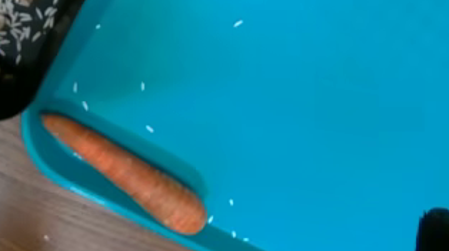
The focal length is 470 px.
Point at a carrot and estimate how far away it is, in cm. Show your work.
Position in the image: (159, 194)
Edges: (46, 114), (204, 227)
Size in pixels = √((204 - 46)² + (227 - 114)²) = 194 px
Physical size ≈ 12.5 cm
Depth = focal length · physical size / size in pixels = 470 · 12.5 / 194 = 30.3 cm
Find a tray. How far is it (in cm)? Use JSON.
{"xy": [341, 52], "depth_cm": 31.6}
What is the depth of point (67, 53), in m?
0.277
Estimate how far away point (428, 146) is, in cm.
35.1
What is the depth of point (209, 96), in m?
0.307
